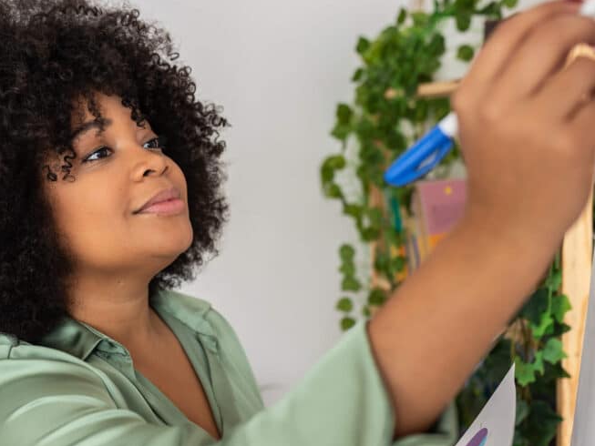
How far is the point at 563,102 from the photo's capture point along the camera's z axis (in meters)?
0.33

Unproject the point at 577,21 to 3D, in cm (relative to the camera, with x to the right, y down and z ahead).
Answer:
(12, -8, 34)

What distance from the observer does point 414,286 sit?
1.11 ft

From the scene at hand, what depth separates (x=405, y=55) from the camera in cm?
188

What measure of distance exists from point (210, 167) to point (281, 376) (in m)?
1.36

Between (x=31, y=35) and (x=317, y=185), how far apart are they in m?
1.60

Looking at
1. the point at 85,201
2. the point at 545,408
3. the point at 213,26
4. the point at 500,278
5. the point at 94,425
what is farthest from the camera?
the point at 213,26

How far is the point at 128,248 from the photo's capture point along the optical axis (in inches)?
25.8

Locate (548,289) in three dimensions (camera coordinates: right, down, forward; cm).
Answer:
(41, 11, 132)

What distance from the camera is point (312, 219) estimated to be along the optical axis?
2.30 m

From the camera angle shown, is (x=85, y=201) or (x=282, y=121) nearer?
(x=85, y=201)

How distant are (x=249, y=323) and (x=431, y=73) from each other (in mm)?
844

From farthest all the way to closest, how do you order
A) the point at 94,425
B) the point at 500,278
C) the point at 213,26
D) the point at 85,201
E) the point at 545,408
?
the point at 213,26
the point at 545,408
the point at 85,201
the point at 94,425
the point at 500,278

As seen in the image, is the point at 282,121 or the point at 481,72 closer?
the point at 481,72

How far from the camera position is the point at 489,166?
1.08 ft

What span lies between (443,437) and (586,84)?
0.16m

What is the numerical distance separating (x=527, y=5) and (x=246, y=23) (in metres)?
0.72

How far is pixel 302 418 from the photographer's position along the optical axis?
0.35 meters

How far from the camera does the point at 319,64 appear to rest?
7.39 feet

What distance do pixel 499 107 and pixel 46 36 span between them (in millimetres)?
528

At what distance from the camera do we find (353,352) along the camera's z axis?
0.34m

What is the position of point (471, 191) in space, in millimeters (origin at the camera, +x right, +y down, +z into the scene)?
(74, -13, 341)

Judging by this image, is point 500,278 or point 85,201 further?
point 85,201
